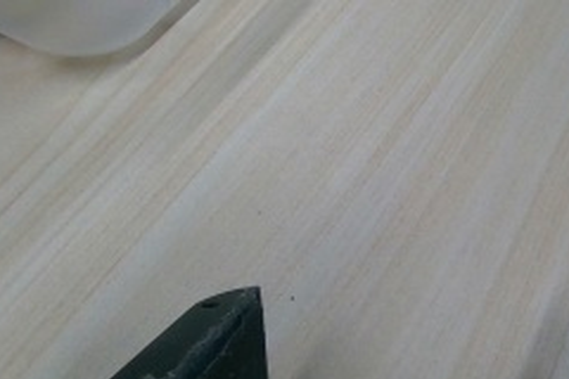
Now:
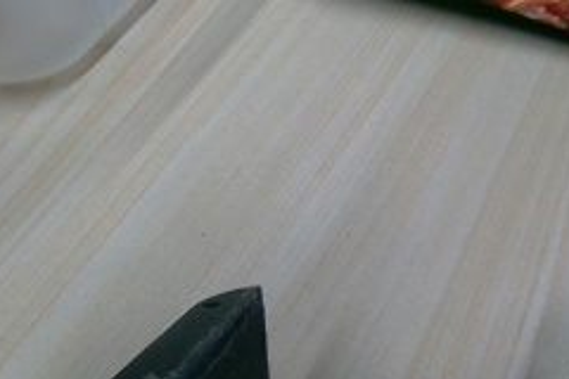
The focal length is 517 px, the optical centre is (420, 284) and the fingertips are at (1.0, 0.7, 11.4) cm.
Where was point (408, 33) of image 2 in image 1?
[460, 30]
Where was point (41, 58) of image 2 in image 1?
[104, 33]
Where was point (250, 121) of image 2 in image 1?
[306, 105]
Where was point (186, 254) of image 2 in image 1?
[243, 230]
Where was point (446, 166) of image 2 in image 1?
[498, 159]
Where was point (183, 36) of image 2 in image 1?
[241, 20]
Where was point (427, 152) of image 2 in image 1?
[479, 145]
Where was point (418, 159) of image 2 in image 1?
[470, 151]
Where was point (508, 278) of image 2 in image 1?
[559, 270]
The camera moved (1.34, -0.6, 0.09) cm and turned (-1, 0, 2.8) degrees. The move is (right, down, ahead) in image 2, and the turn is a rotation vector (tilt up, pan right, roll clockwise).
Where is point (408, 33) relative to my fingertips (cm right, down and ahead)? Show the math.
In image 1: (460, 30)
Lens distortion: small
With the camera's turn undone = (460, 30) rotated by (1, 0, -2.8) degrees = (448, 17)
Disparity in x = 448 - 408 = 40 px
Pixels from centre = 448 - 420 = 28 px
Depth = (focal length · move right - pixels from centre · move ahead) / disparity = (517 · 1.34 - 28 · 0.09) / 40 = (692.78 - 2.52) / 40 = 690.26 / 40 = 17.3 cm
Right of the camera = (x - centre x) · depth / focal length = (408 - 420) · 17.3 / 517 = -0.4 cm
Down from the camera = (y - centre y) · depth / focal length = (33 - 284) · 17.3 / 517 = -8.4 cm
From the fingertips = (right, down, depth) - fingertips = (-0.4, -8.4, 17.3) - (1.0, 0.7, 11.4) = (-1.4, -9.1, 5.9) cm
Between the fingers? no
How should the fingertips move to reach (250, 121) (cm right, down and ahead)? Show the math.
In image 1: (306, 105)
Lens distortion: small
With the camera's turn undone = (306, 105) rotated by (1, 0, -2.8) degrees = (296, 101)
Disparity in x = 296 - 250 = 46 px
Pixels from centre = 296 - 420 = -124 px
Depth = (focal length · move right - pixels from centre · move ahead) / disparity = (517 · 1.34 - (-124) · 0.09) / 46 = (692.78 - (-11.16)) / 46 = 703.94 / 46 = 15.3 cm
Right of the camera = (x - centre x) · depth / focal length = (250 - 420) · 15.3 / 517 = -5.0 cm
Down from the camera = (y - centre y) · depth / focal length = (121 - 284) · 15.3 / 517 = -4.8 cm
From the fingertips = (right, down, depth) - fingertips = (-5.0, -4.8, 15.3) - (1.0, 0.7, 11.4) = (-6.0, -5.5, 3.9) cm
Between the fingers? no
